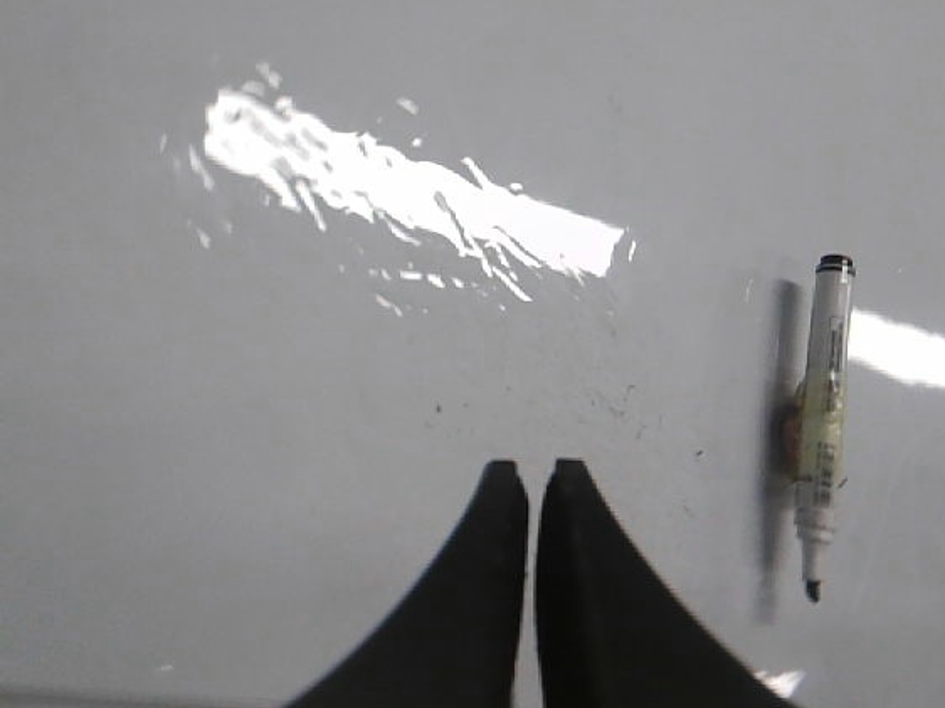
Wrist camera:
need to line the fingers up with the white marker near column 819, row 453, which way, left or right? right
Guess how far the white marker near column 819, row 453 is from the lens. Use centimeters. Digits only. 31.0
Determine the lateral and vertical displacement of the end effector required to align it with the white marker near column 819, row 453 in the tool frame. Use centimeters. right: 10.7; down: 9.6
